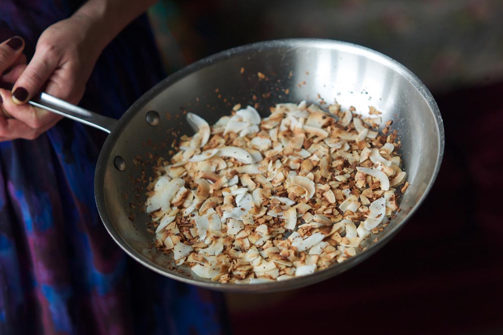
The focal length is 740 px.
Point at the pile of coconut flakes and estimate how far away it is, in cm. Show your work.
Location: (275, 192)
Endpoints: (152, 222), (400, 161)
Span in the image = sqrt((400 - 152)**2 + (222 - 161)**2) = 255 px
True span ~ 18.4 cm
Distance = focal length * true span / span in the image = 740 * 18.4 / 255 = 53.4 cm
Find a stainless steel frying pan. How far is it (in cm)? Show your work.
Location: (247, 87)
Endpoints: (96, 166), (431, 96)
Span in the image = sqrt((431 - 96)**2 + (166 - 96)**2) = 342 px
True span ~ 25.9 cm
Distance = focal length * true span / span in the image = 740 * 25.9 / 342 = 56.0 cm
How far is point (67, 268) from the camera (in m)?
0.568
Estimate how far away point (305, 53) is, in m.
0.581
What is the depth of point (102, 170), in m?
0.516
